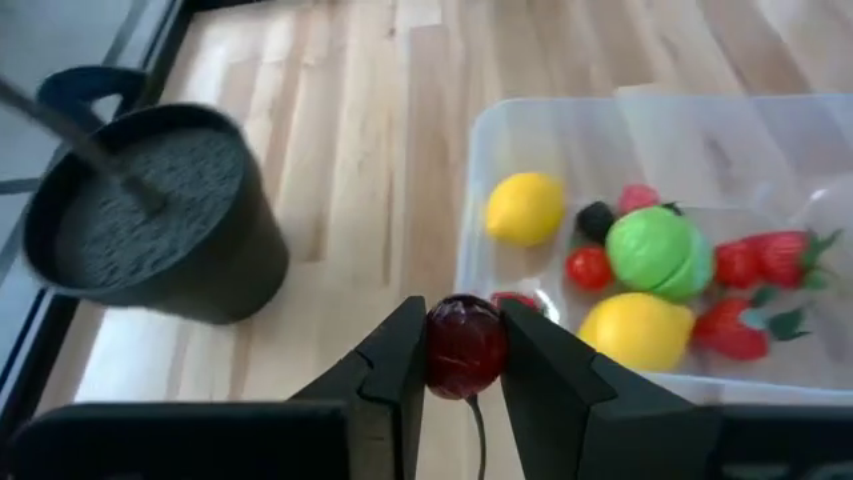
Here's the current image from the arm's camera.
Consider two claims. First: the yellow lemon seen at (525, 208) is farther from the lens than the small dark red fruit seen at (467, 328). Second: the small dark red fruit seen at (467, 328) is farther from the lens than the yellow lemon seen at (525, 208). Which one is wrong, the second claim or the first claim?
Answer:
the second claim
If you stood beside the camera facing the same way as the lens, which side is the blackberry seen at (593, 220) on, left or right?
Answer:
right
If I poke the blackberry seen at (593, 220) on its left side, will it slide toward the centre of the photo?
Answer:
no
